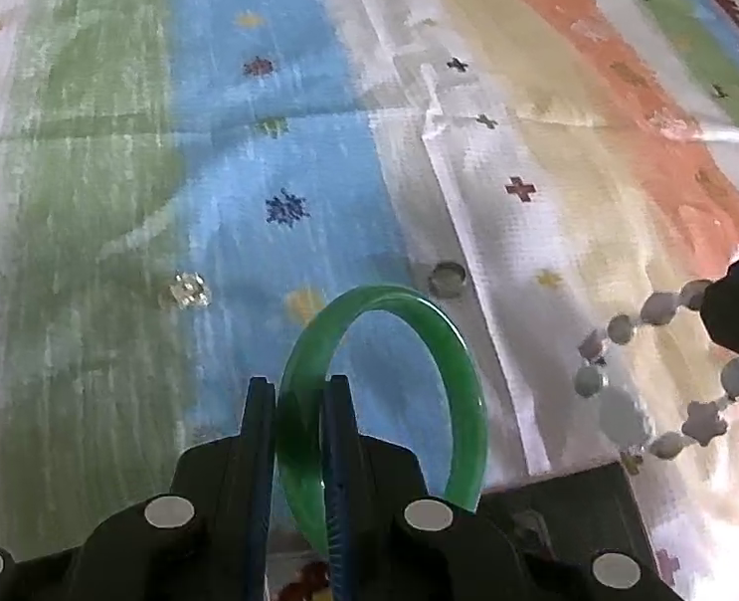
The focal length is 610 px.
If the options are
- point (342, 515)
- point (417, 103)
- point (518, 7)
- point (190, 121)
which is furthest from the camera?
point (518, 7)

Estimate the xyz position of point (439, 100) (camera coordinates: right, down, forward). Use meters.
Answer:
(0.048, -0.129, 0.384)

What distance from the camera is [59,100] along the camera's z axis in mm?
319

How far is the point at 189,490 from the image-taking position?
0.286ft

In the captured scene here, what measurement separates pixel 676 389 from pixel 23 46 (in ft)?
1.51

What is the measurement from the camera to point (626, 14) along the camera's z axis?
551mm

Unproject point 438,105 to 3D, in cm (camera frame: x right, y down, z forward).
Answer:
(4.6, -12.5, 38.1)

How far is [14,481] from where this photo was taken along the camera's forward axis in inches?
8.20

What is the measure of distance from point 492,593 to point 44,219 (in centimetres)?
28.8

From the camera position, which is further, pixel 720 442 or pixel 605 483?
pixel 720 442

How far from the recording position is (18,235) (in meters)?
0.27

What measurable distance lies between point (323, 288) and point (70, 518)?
16.0 cm

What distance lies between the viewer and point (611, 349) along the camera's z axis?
1.035ft

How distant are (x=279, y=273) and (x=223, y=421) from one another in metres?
0.08

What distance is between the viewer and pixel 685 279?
36.6cm

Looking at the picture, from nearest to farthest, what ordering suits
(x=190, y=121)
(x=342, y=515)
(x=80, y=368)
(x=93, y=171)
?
(x=342, y=515), (x=80, y=368), (x=93, y=171), (x=190, y=121)

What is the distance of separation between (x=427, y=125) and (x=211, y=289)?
173 mm

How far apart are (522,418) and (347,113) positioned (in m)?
0.20

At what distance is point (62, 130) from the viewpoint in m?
0.31

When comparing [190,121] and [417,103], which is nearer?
[190,121]

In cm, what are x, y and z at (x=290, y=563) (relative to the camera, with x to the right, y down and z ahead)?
(-2.9, 10.5, 22.6)

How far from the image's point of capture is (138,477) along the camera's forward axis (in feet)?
0.75

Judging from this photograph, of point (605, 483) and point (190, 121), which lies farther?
point (190, 121)
